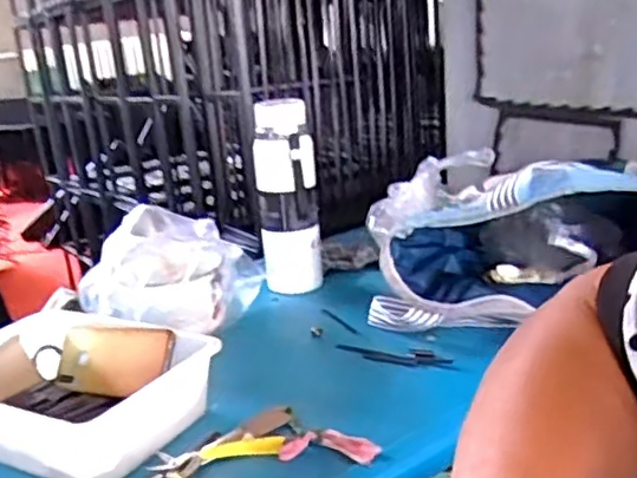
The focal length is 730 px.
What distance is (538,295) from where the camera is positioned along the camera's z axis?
2.898ft

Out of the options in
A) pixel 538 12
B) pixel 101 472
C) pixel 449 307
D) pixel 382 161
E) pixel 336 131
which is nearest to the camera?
pixel 101 472

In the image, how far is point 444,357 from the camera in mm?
832

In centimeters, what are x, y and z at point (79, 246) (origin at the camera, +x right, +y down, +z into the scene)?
(-88.2, 2.6, 263.0)

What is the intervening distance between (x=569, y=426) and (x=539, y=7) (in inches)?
36.97

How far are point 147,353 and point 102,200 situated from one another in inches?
57.86

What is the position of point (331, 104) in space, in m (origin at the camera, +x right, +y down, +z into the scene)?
(0.028, -0.303, 1.666)

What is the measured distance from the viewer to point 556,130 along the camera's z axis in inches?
46.64

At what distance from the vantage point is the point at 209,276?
93.9 centimetres

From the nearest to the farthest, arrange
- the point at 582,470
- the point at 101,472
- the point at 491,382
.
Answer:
the point at 582,470 < the point at 491,382 < the point at 101,472

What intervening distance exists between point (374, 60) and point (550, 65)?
2.004 feet

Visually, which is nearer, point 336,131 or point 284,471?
point 284,471

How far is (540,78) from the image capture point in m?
1.165

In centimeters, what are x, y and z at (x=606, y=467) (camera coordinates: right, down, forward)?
(11.4, 9.1, 29.0)

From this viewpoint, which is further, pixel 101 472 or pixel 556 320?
pixel 101 472

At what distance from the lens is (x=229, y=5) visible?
4.689 ft

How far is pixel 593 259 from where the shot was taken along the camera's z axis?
829 millimetres

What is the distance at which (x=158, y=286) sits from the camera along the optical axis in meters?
0.898

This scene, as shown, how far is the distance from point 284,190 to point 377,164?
0.891m

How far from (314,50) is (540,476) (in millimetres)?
1327

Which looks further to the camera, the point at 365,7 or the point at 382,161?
the point at 382,161

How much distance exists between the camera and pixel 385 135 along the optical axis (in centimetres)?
187.8

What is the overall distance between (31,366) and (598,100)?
0.885m
